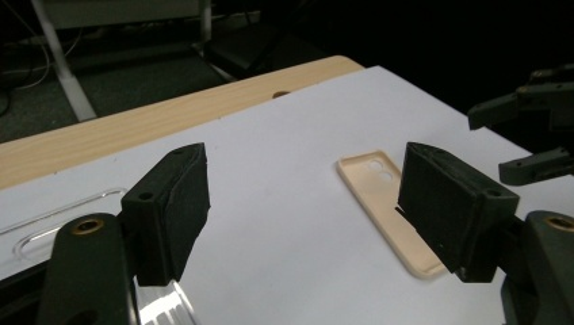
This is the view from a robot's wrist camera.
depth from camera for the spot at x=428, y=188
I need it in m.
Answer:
0.090
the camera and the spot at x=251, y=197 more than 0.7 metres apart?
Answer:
Nope.
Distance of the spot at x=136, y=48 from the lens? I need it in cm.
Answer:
173.4
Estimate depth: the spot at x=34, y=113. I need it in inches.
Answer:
48.3
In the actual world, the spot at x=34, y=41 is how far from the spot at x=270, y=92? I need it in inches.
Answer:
64.4
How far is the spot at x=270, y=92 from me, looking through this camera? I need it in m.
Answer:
0.521
